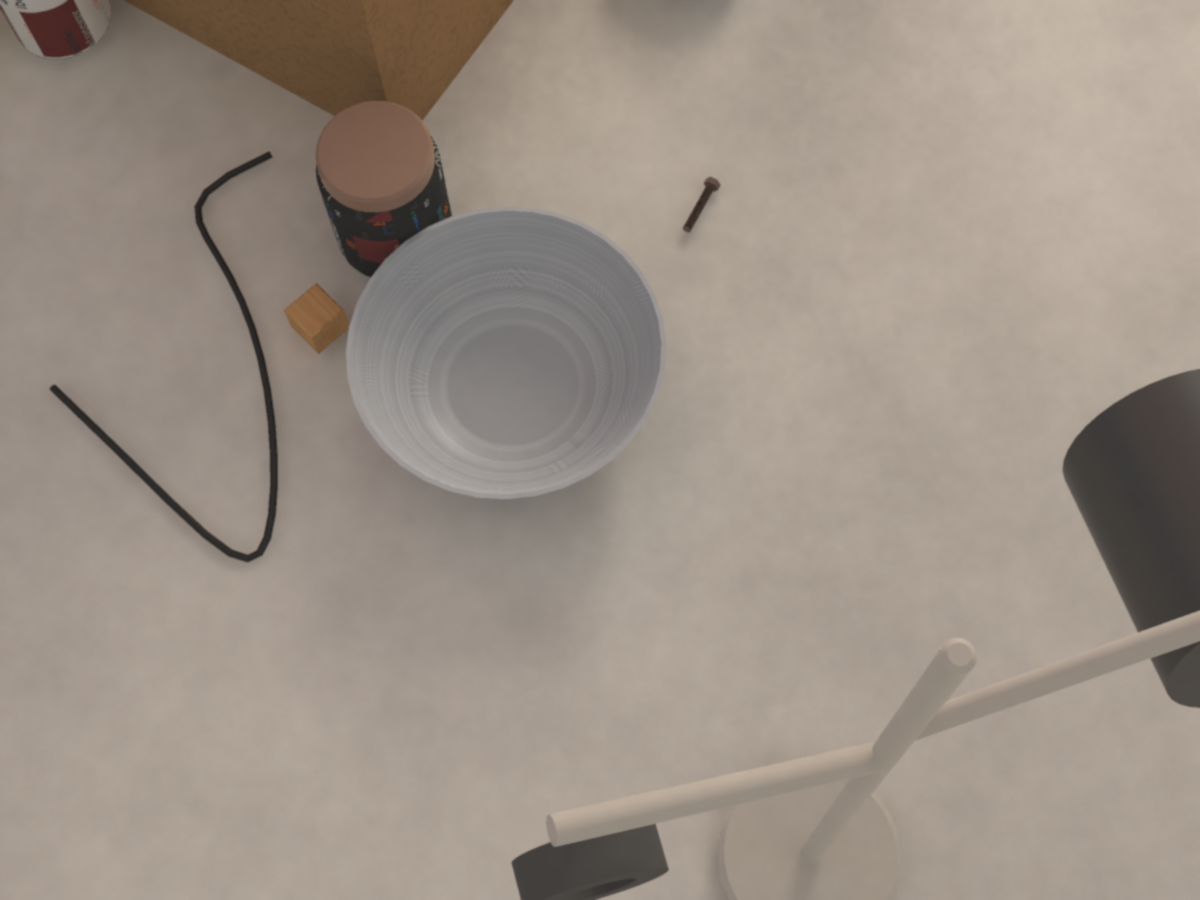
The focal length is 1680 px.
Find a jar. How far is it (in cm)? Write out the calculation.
Pixel: (379, 180)
Opposite edges: (356, 104), (403, 242)
Apparent size = √((403 - 356)² + (242 - 104)²) = 146 px
Physical size ≈ 8.6 cm
Depth = focal length × physical size / apparent size = 1680 × 8.6 / 146 = 99.0 cm
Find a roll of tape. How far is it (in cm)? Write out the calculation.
Pixel: (591, 866)
Opposite edges: (516, 880), (664, 854)
Apparent size = √((664 - 516)² + (880 - 854)²) = 150 px
Physical size ≈ 5.7 cm
Depth = focal length × physical size / apparent size = 1680 × 5.7 / 150 = 63.8 cm
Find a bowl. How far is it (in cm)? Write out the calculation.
Pixel: (506, 352)
Opposite edges: (347, 345), (665, 360)
Apparent size = √((665 - 347)² + (360 - 345)²) = 318 px
Physical size ≈ 18.8 cm
Depth = focal length × physical size / apparent size = 1680 × 18.8 / 318 = 99.3 cm
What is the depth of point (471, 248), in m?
1.036
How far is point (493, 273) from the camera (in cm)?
104.7
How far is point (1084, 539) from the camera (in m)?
1.001
